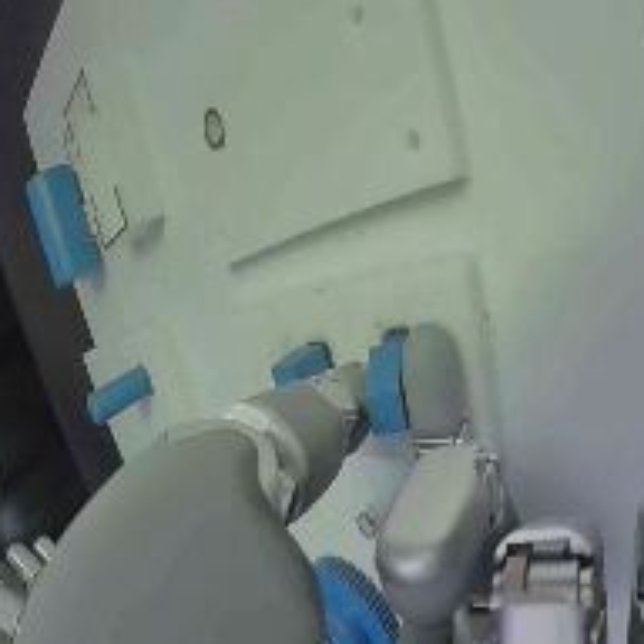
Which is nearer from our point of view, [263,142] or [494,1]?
[494,1]

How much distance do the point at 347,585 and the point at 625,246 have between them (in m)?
0.161

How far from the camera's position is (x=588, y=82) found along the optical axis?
0.091 meters

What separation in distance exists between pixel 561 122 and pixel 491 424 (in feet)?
0.230

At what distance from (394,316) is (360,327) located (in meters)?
0.014

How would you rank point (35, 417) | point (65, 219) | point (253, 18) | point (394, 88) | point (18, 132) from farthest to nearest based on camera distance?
point (35, 417), point (18, 132), point (65, 219), point (253, 18), point (394, 88)

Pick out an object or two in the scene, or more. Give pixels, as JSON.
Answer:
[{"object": "small blue peg", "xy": [390, 377]}]

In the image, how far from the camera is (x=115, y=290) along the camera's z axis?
0.289 meters

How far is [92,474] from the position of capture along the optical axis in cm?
54.9

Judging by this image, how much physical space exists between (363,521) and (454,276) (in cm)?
8.3

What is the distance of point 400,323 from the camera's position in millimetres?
137

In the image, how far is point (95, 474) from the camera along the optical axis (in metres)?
0.537

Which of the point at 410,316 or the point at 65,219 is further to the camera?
the point at 65,219

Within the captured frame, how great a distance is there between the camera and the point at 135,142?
0.212 m

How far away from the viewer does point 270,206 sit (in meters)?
0.160

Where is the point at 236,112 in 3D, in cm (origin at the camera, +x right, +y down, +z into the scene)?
(-3.0, -6.0, 15.9)

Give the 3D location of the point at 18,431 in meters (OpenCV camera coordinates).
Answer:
(-0.730, 0.163, 0.956)

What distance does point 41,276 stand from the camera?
1.408ft
